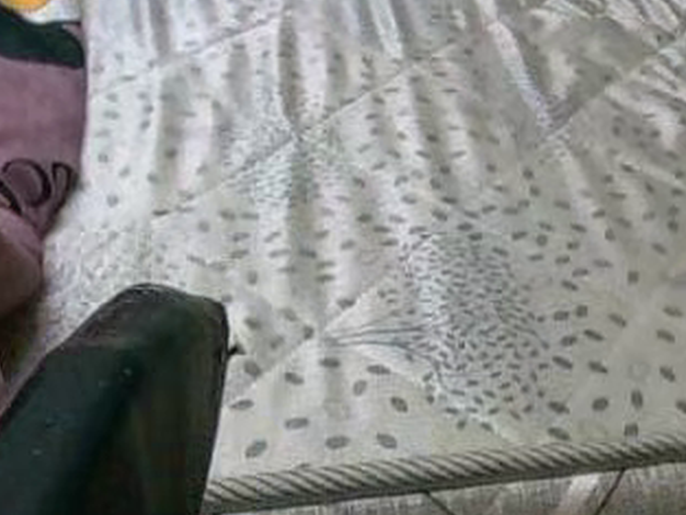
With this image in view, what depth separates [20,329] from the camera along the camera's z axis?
1.120 feet

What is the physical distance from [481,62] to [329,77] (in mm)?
97

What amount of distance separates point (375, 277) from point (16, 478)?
0.317m

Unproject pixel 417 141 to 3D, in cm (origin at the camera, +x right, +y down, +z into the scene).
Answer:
(3.9, -5.9, 46.0)

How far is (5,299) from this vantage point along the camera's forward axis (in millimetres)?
327

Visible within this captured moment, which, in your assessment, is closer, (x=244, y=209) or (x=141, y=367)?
(x=141, y=367)

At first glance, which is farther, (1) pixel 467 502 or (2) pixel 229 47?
(2) pixel 229 47

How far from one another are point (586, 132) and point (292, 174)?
16.8 centimetres

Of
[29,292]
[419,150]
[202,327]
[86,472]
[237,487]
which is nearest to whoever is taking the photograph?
[86,472]

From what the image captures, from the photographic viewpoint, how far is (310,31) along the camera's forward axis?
1.766 feet

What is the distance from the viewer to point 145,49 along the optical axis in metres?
0.506

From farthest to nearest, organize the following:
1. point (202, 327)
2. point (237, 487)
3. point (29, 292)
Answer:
point (29, 292)
point (237, 487)
point (202, 327)

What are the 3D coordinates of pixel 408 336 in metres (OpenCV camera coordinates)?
(0.027, 0.032, 0.355)

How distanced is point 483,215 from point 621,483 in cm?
14.8

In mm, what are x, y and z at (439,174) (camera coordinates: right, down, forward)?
(48, -41, 440)

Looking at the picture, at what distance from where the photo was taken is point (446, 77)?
51.3 centimetres

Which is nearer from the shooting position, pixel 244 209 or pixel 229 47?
pixel 244 209

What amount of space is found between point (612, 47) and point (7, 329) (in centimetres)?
40.6

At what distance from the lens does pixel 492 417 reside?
0.328 metres

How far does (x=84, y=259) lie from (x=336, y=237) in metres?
0.104

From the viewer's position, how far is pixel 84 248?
37.7 cm

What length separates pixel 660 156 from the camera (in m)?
0.471

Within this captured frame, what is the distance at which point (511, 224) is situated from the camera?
0.415 m
